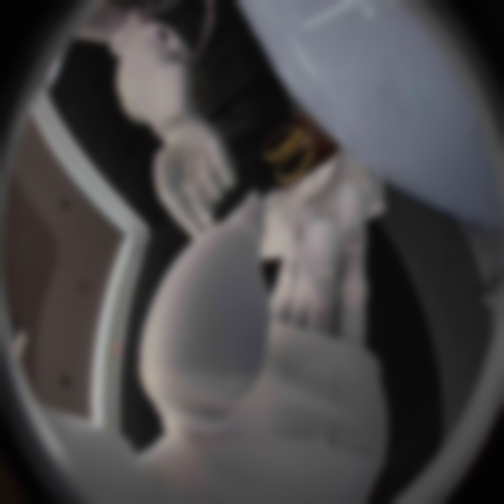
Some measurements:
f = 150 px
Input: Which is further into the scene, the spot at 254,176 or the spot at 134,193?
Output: The spot at 134,193
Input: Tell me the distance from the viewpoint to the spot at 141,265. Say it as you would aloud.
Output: Forty-nine inches
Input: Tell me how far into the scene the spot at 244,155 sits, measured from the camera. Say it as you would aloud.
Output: Forty-one inches
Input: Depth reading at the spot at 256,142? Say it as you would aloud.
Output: Thirty-seven inches
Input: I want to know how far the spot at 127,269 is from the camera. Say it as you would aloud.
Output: Forty-three inches
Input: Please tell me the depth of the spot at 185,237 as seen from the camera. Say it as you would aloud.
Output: Forty inches
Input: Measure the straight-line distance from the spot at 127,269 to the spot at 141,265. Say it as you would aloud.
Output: Seven inches
